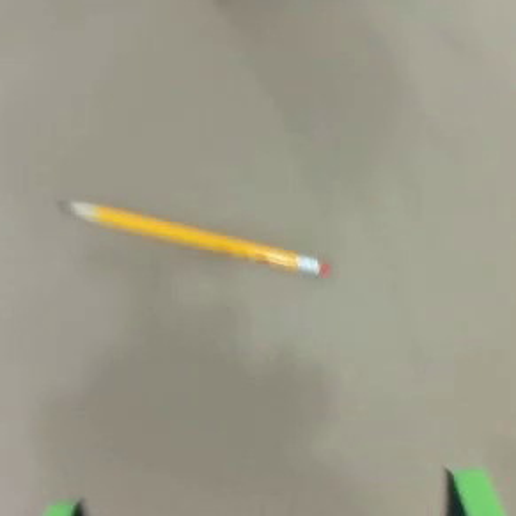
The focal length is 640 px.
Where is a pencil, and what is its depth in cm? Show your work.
Position in the image: (96, 213)
Edges: (71, 208), (329, 270)
Span in pixels = √((329 − 71)² + (270 − 208)²) = 265 px
Physical span ≈ 15.6 cm
Distance = focal length × physical span ÷ span in pixels = 640 × 15.6 ÷ 265 = 37.7 cm
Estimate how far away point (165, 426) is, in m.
0.375
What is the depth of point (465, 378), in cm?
38.4
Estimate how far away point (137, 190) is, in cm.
36.6
